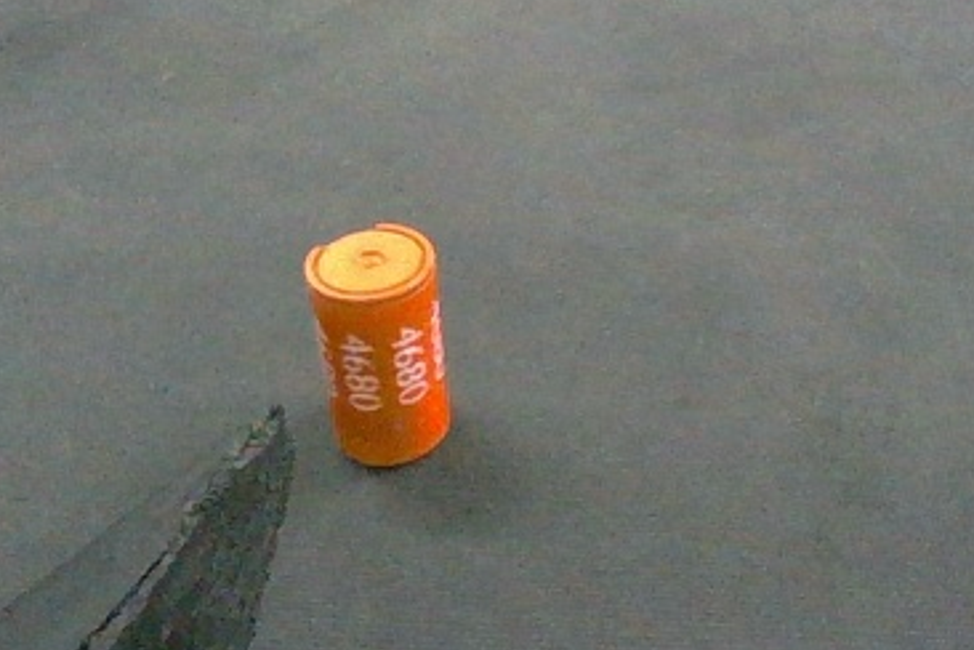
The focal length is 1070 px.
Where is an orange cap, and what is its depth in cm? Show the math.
Location: (381, 344)
Opposite edges: (363, 229), (407, 462)
Apparent span = √((407 - 363)² + (462 - 229)²) = 237 px
Real span ≈ 8.9 cm
Distance = focal length · real span / apparent span = 1070 · 8.9 / 237 = 40.2 cm
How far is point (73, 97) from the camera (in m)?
0.68
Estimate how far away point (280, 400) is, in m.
0.43
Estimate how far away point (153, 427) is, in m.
0.42
